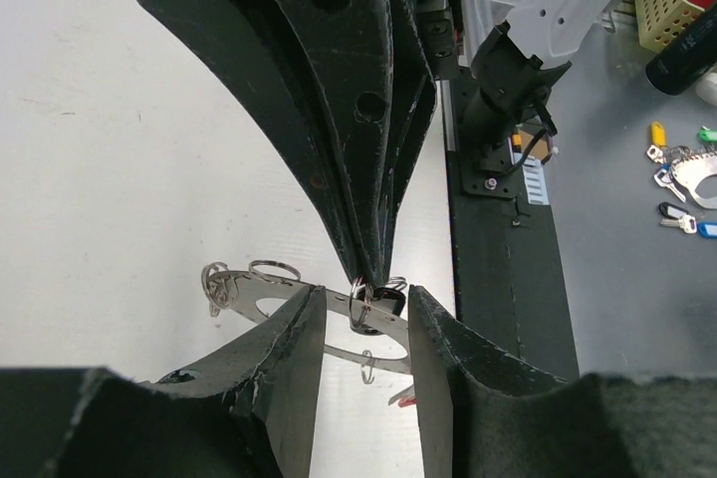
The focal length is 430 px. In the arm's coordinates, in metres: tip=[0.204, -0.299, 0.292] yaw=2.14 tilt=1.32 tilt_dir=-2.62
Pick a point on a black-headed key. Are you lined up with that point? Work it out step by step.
Black-headed key: at (388, 300)
Spot straight below the gripper: (348, 320)
Gap right in the picture ~ 0.016 m
Gap up in the picture ~ 0.008 m
Picture right, in the arm's axes = (cos(yaw), sin(yaw)) = (cos(2.14), sin(2.14)) = (-0.539, 0.842)
Picture up, in the arm's axes = (-sin(yaw), cos(yaw)) = (-0.842, -0.539)
Move = gap right * picture right + gap up * picture up = 0.016 * (-0.539, 0.842) + 0.008 * (-0.842, -0.539) = (-0.015, 0.009) m
Goal = tip + move = (0.204, -0.299) + (-0.015, 0.009) = (0.189, -0.290) m
Distance to move = sqrt((-0.015)**2 + 0.009**2) = 0.017 m
Lined up (within 0.02 m)? 0.017 < 0.02, so yes
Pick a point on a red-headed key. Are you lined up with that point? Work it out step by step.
Red-headed key: at (403, 399)
Spot straight below the gripper: (348, 320)
Gap right in the picture ~ 0.090 m
Gap up in the picture ~ -0.010 m
Picture right, in the arm's axes = (cos(yaw), sin(yaw)) = (cos(2.14), sin(2.14)) = (-0.539, 0.842)
Picture up, in the arm's axes = (-sin(yaw), cos(yaw)) = (-0.842, -0.539)
Move = gap right * picture right + gap up * picture up = 0.090 * (-0.539, 0.842) + (-0.010) * (-0.842, -0.539) = (-0.040, 0.081) m
Goal = tip + move = (0.204, -0.299) + (-0.040, 0.081) = (0.164, -0.218) m
Distance to move = sqrt((-0.040)**2 + 0.081**2) = 0.090 m
Lined up (within 0.02 m)? 0.090 >= 0.02, so no
